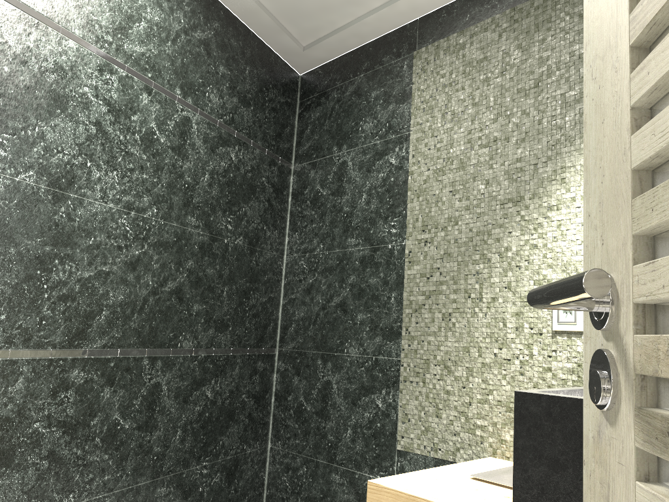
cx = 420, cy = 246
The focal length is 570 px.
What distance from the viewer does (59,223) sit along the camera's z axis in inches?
79.0

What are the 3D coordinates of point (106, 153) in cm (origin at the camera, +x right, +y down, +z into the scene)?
(-121, -36, 220)

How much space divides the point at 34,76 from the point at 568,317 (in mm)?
2025

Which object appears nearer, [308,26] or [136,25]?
[136,25]

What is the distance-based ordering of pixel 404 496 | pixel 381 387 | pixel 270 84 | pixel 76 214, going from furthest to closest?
pixel 270 84, pixel 381 387, pixel 76 214, pixel 404 496

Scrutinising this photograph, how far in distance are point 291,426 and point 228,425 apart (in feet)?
1.20

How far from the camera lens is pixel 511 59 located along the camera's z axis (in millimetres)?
2463

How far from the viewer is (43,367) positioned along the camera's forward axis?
76.6 inches

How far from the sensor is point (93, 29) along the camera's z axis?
7.03 ft

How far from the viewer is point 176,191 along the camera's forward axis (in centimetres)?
257

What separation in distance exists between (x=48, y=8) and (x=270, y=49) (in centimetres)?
145

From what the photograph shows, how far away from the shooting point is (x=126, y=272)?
229cm

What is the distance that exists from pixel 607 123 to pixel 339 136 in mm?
2748

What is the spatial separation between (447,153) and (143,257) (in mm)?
1391

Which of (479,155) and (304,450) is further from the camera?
(304,450)

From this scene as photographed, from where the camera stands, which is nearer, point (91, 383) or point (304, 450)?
point (91, 383)

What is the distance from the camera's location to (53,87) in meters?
1.99

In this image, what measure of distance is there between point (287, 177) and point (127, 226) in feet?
4.25

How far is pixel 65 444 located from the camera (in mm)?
2025

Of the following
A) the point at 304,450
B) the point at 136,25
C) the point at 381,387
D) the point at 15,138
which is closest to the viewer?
the point at 15,138

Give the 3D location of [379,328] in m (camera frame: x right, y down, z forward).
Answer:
(-0.20, 0.40, 2.79)

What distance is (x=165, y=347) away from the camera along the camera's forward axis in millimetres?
2498

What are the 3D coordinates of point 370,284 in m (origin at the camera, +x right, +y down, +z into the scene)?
(-0.25, 0.19, 2.89)
